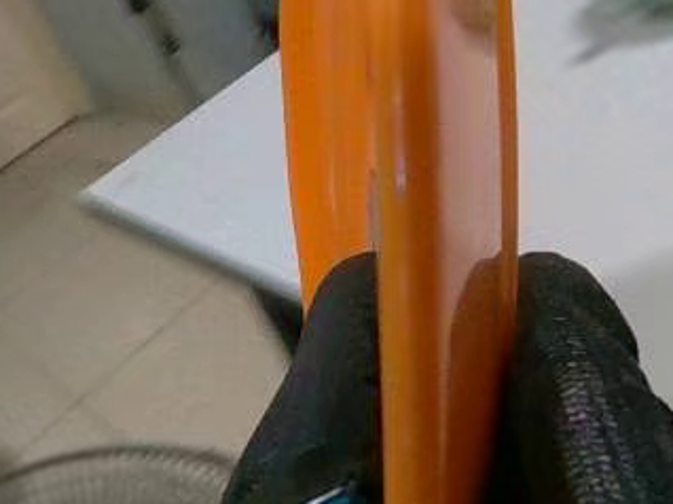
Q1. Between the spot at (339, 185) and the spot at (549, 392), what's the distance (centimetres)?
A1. 11.0 cm.

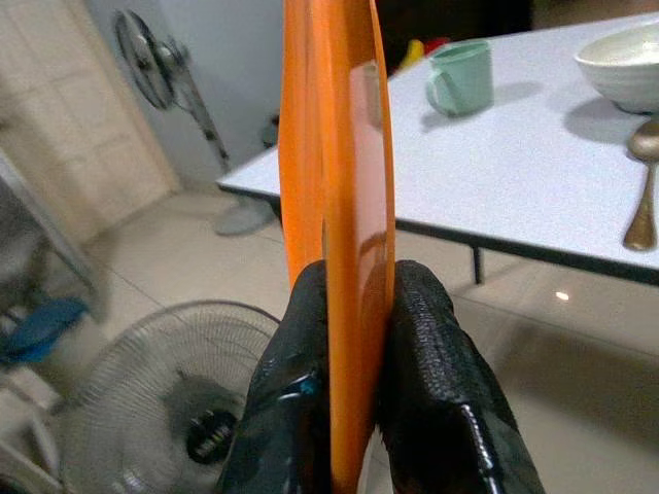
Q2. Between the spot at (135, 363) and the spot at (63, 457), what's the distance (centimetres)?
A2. 15.4 cm.

